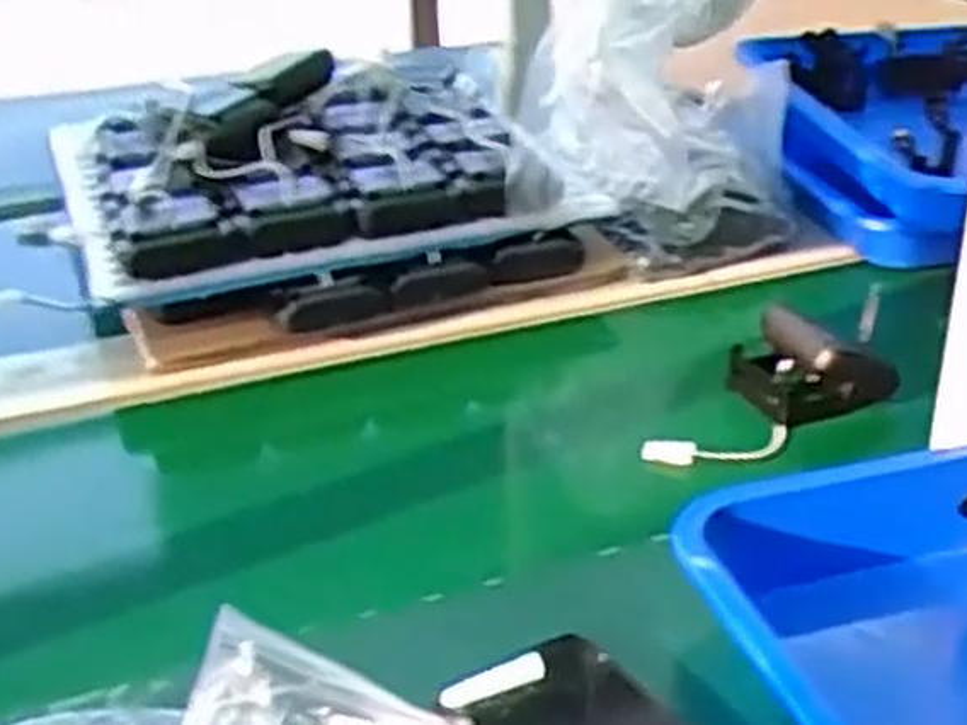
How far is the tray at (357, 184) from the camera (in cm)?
90.5
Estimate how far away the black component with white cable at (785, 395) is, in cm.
74.2
